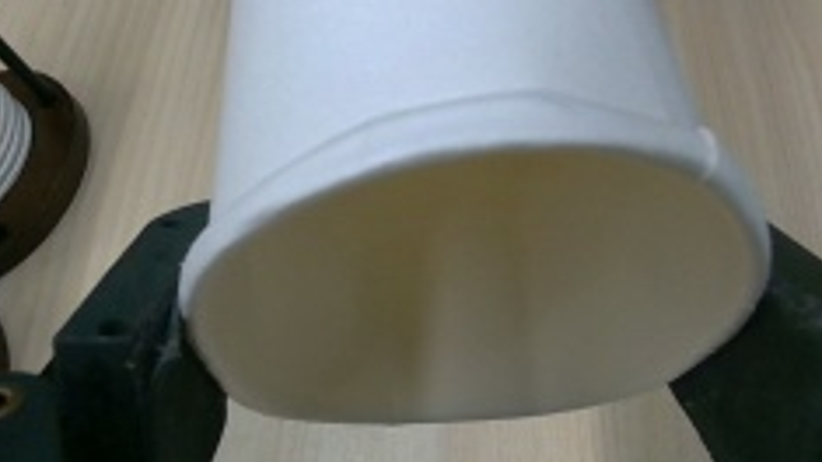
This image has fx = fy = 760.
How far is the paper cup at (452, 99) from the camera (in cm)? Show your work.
Real size ≈ 4.3 cm
Edges: (225, 99), (690, 99)
Size in pixels = 690 − 225 = 465 px
Depth = focal length × real size ÷ size in pixels = 760 × 4.3 ÷ 465 = 7.0 cm
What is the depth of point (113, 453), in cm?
7.0
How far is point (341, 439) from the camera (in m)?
0.22
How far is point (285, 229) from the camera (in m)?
0.06
